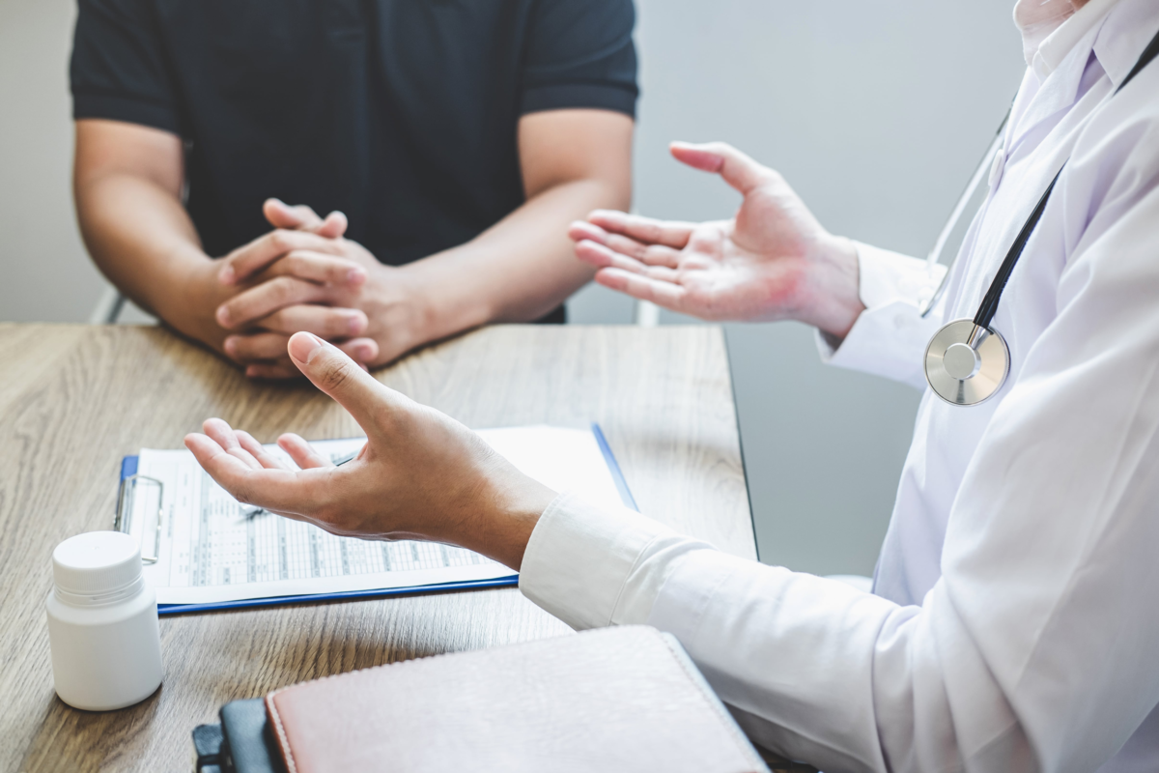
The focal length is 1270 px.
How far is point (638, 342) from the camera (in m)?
0.980
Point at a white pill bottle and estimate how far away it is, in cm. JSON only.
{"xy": [102, 622], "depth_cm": 56.5}
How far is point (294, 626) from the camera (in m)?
0.638
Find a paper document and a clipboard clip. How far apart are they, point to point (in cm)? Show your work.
Paper document: pixel (309, 552), depth ≈ 69.3 cm
Clipboard clip: pixel (128, 511), depth ≈ 71.9 cm
Gap in the image plane ≈ 11.0 cm
Depth gap = 71.9 - 69.3 = 2.6 cm
Distance = √(gap in the image plane² + depth gap²) = √(11.0² + 2.6²) = 11.3 cm
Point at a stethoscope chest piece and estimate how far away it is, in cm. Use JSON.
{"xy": [967, 363], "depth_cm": 62.0}
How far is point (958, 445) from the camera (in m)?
0.658
